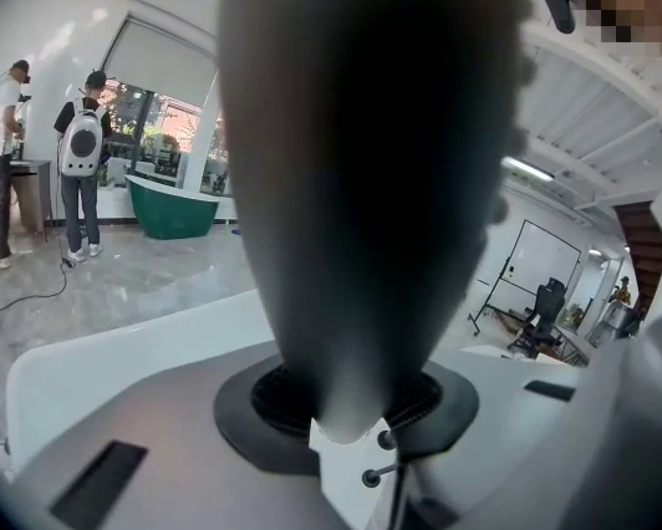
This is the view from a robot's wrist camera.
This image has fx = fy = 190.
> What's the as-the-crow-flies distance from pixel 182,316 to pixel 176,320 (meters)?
about 0.025 m
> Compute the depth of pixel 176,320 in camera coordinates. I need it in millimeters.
about 516 mm
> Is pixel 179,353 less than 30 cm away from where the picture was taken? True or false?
false
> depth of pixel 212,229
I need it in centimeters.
about 271.1 cm
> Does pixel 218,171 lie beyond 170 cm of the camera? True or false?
true
